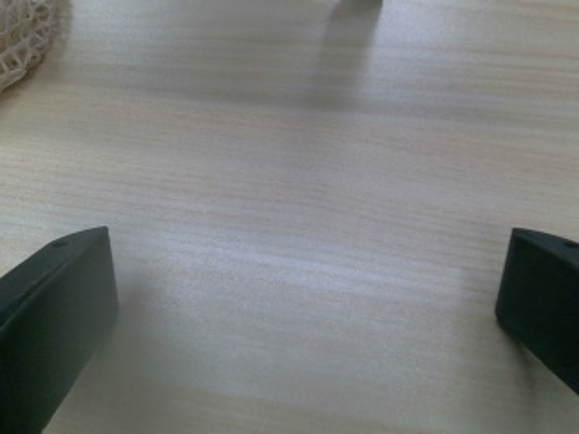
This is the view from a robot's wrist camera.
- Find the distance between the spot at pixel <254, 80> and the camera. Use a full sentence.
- In camera coordinates, the spot at pixel <254, 80> has a depth of 0.131 meters.
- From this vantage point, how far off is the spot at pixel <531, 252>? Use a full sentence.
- Along the camera's viewing axis, the spot at pixel <531, 252> is 0.078 meters out.
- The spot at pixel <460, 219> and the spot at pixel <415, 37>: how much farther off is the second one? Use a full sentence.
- The additional distance from the camera to the spot at pixel <415, 37>, beyond the spot at pixel <460, 219>, is 0.031 meters.
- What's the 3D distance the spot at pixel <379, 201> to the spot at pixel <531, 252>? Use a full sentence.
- The actual distance between the spot at pixel <379, 201> and the spot at pixel <531, 252> is close to 0.043 meters.
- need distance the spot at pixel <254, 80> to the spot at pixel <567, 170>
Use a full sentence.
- The spot at pixel <254, 80> and the spot at pixel <567, 170> sit about 0.100 meters from each other.
